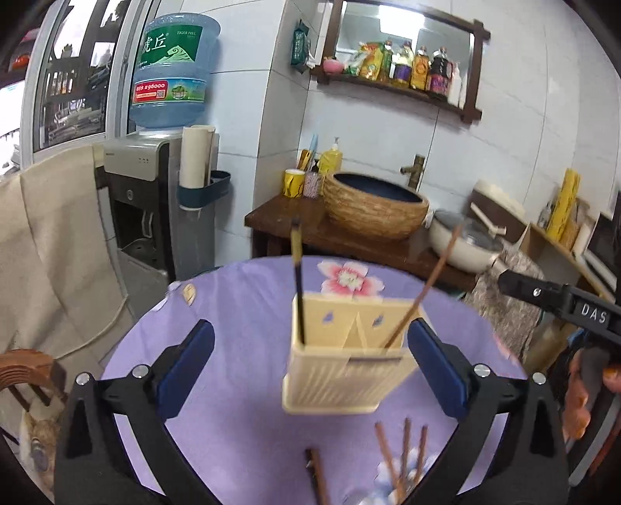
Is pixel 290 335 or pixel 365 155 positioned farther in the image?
pixel 365 155

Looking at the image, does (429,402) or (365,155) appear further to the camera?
(365,155)

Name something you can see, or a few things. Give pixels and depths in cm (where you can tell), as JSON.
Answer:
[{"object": "dark chopstick", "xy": [298, 288], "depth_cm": 22.2}, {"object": "cream holder", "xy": [341, 361], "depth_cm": 18.8}, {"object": "purple table", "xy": [240, 310], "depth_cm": 39.6}, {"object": "brown chopstick", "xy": [422, 288]}]

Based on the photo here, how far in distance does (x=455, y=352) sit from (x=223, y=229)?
0.909m

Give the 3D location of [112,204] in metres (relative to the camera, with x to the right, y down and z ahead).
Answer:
(-0.697, -0.164, 0.613)

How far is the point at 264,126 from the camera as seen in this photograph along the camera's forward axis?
68.9 centimetres

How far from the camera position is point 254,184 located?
76.7cm

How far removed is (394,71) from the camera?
71.5 centimetres

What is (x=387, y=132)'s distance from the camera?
92.1 cm

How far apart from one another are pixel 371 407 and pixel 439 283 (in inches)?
21.62

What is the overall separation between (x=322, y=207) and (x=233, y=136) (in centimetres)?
43.9

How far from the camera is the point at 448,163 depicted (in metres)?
0.899

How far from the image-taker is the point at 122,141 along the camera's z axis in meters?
0.502

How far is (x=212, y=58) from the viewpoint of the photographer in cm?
53.2

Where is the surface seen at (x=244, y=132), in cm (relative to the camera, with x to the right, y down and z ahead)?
(-21.4, -38.7, 68.8)

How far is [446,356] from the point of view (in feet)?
0.252

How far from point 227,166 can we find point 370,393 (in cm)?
78.4
